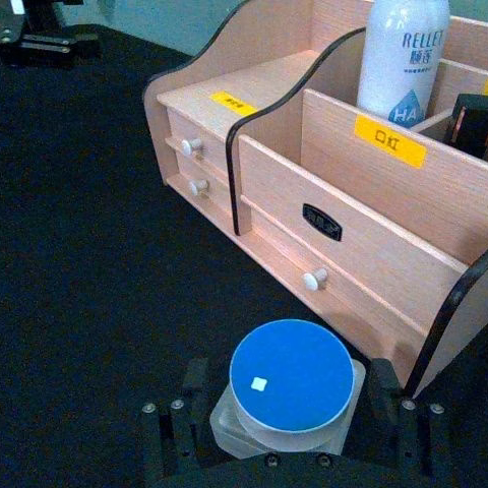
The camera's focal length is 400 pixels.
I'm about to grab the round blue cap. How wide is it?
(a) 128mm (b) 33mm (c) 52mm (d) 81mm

c

